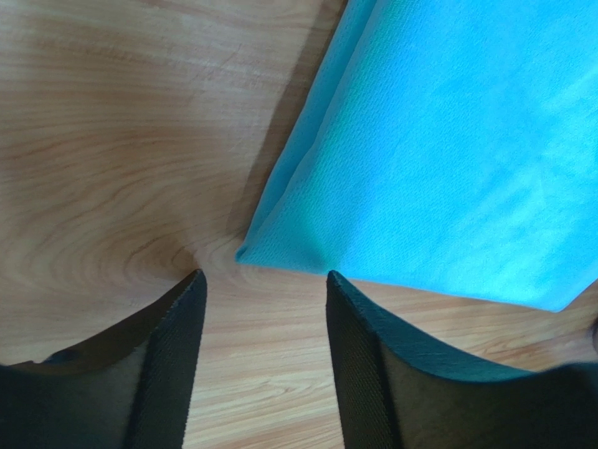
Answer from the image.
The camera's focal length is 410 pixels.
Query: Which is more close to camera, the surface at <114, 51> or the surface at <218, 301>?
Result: the surface at <114, 51>
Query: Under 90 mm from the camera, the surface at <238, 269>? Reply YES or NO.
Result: NO
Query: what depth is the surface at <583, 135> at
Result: 189 mm
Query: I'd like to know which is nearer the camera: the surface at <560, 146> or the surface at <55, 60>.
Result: the surface at <55, 60>
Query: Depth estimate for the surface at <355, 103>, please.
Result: 132 mm
